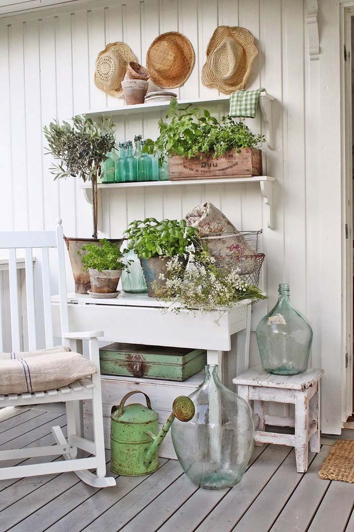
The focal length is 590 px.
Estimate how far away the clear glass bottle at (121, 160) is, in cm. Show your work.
Edges: (121, 142), (120, 182)
Actual span ≈ 21.0 cm
Span in the image = √((121 - 120)² + (182 - 142)²) = 40 px
Depth = focal length · actual span / span in the image = 590 · 21.0 / 40 = 309.8 cm
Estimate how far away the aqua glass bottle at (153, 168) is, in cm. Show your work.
Edges: (153, 155), (154, 181)
Actual span ≈ 13.6 cm
Span in the image = √((154 - 153)² + (181 - 155)²) = 26 px
Depth = focal length · actual span / span in the image = 590 · 13.6 / 26 = 308.6 cm
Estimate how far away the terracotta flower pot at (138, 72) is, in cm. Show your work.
Edges: (124, 75), (149, 75)
Actual span ≈ 13.0 cm
Span in the image = 149 - 124 = 25 px
Depth = focal length · actual span / span in the image = 590 · 13.0 / 25 = 306.8 cm
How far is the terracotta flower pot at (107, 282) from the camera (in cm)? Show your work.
Edges: (88, 273), (121, 273)
Actual span ≈ 15.9 cm
Span in the image = 121 - 88 = 33 px
Depth = focal length · actual span / span in the image = 590 · 15.9 / 33 = 284.3 cm
